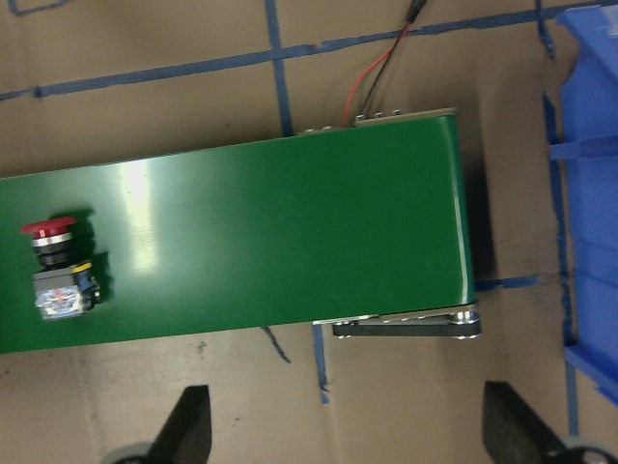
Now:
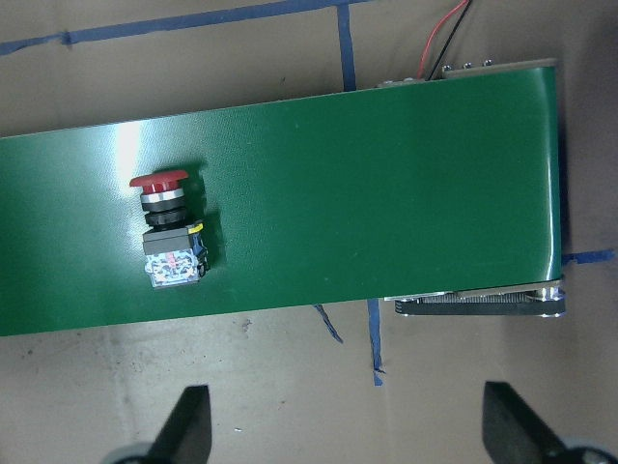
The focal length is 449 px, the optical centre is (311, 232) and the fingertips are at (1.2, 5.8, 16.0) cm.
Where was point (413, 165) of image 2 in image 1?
[330, 204]
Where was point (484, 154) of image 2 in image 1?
[395, 193]
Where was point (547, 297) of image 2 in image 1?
[462, 320]
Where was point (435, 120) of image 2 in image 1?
[350, 163]
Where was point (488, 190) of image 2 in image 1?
[400, 225]
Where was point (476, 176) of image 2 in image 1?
[389, 213]
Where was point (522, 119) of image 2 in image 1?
[428, 162]
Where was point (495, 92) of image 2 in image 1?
[402, 139]
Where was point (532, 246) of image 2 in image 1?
[444, 274]
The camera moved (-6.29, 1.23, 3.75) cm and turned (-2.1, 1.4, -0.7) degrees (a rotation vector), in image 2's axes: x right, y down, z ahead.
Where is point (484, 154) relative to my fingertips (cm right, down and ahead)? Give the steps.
In image 1: (395, 193)
Lens distortion: small
Without the rotation = (395, 193) rotated by (2.1, -1.4, 0.7) degrees = (385, 178)
Parallax in x = 385 - 484 = -99 px
Pixels from centre = 385 - 311 = 74 px
Depth = (focal length × move right - pixels from centre × move ahead) / parallax = (449 × (-6.29) - 74 × 3.75) / (-99) = (-2824.21 - 277.5) / (-99) = -3101.71 / (-99) = 31.3 cm
Right of the camera = (x - centre x) × depth / focal length = (484 - 311) × 31.3 / 449 = 12.1 cm
Down from the camera = (y - centre y) × depth / focal length = (154 - 232) × 31.3 / 449 = -5.4 cm
Offset = (right, down, depth) - fingertips = (12.1, -5.4, 31.3) - (1.2, 5.8, 16.0) = (10.9, -11.2, 15.3) cm
Between the fingers? no
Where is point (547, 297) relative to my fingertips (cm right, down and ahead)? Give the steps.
In image 1: (462, 320)
Lens distortion: small
Without the rotation = (462, 320) rotated by (2.1, -1.4, 0.7) degrees = (448, 304)
Parallax in x = 448 - 547 = -99 px
Pixels from centre = 448 - 311 = 137 px
Depth = (focal length × move right - pixels from centre × move ahead) / parallax = (449 × (-6.29) - 137 × 3.75) / (-99) = (-2824.21 - 513.75) / (-99) = -3337.96 / (-99) = 33.7 cm
Right of the camera = (x - centre x) × depth / focal length = (547 - 311) × 33.7 / 449 = 17.7 cm
Down from the camera = (y - centre y) × depth / focal length = (297 - 232) × 33.7 / 449 = 4.9 cm
Offset = (right, down, depth) - fingertips = (17.7, 4.9, 33.7) - (1.2, 5.8, 16.0) = (16.5, -0.9, 17.7) cm
Between the fingers? no
